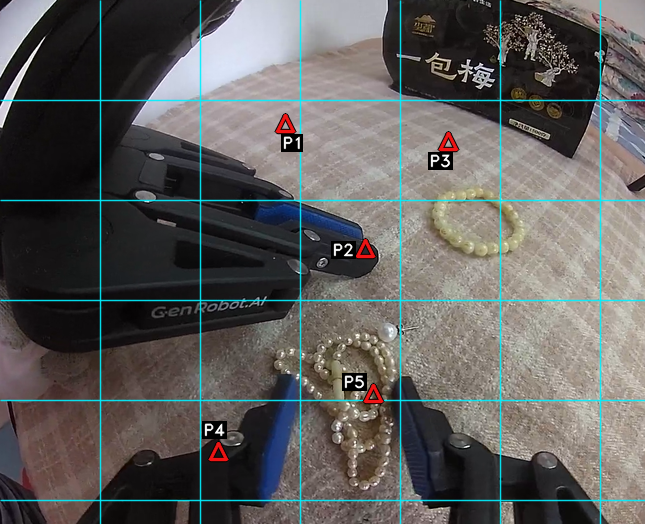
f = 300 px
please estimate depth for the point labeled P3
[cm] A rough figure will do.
approx. 23 centimeters
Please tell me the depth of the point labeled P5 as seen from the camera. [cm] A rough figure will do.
approx. 11 centimeters
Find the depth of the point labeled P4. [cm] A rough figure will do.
approx. 7 centimeters
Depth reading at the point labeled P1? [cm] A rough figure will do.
approx. 27 centimeters
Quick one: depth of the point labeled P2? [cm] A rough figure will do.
approx. 14 centimeters
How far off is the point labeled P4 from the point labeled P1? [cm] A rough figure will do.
approx. 27 centimeters
